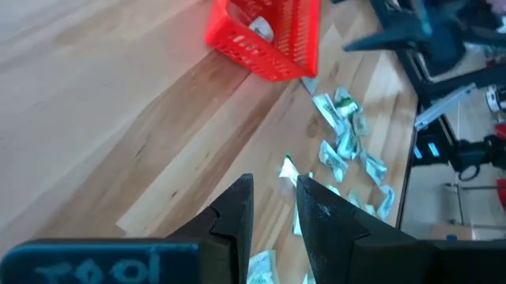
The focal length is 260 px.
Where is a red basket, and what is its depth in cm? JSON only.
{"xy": [281, 59], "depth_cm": 23.8}
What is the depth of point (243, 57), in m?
0.250
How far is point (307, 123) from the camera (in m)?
0.328
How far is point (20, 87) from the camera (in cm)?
15.2
